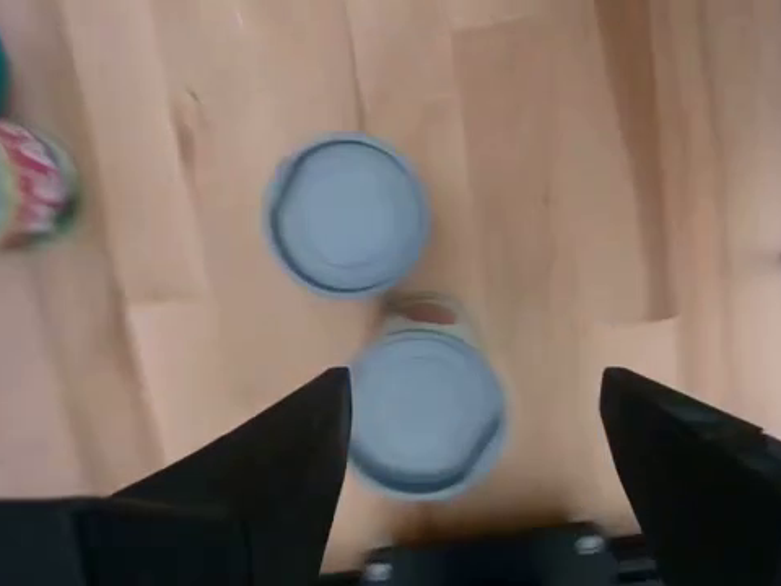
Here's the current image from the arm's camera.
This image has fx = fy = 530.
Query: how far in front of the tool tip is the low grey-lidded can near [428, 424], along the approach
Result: 64mm.
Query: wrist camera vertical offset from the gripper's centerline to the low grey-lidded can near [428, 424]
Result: Down by 53mm.
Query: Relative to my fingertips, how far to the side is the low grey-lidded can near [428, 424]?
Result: Left by 12mm.
